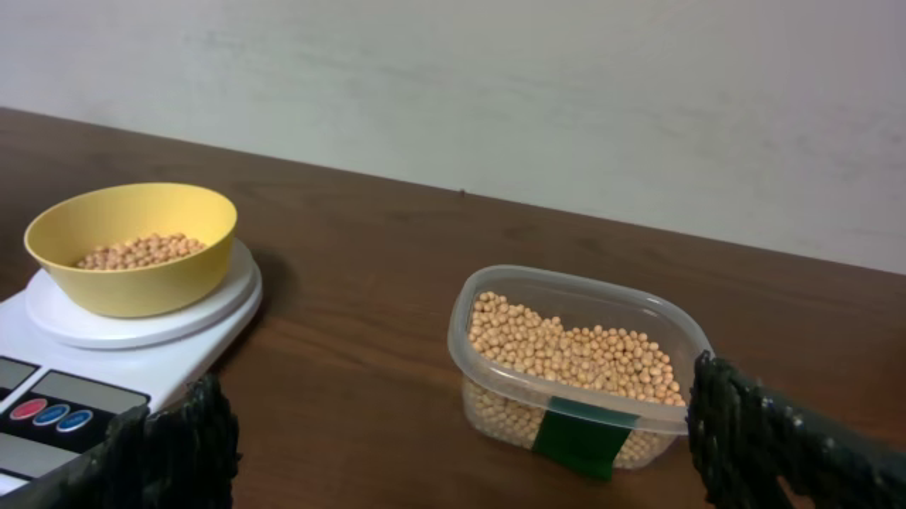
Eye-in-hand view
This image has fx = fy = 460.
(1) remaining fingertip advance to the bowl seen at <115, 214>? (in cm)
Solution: 24.3 centimetres.
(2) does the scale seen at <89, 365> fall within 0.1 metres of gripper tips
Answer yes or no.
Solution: No.
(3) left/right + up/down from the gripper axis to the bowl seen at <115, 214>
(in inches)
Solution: Left: 9.7 inches, then down: 1.7 inches.
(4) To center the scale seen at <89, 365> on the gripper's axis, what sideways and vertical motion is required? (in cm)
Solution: Left: 21.6 centimetres, then down: 10.4 centimetres.
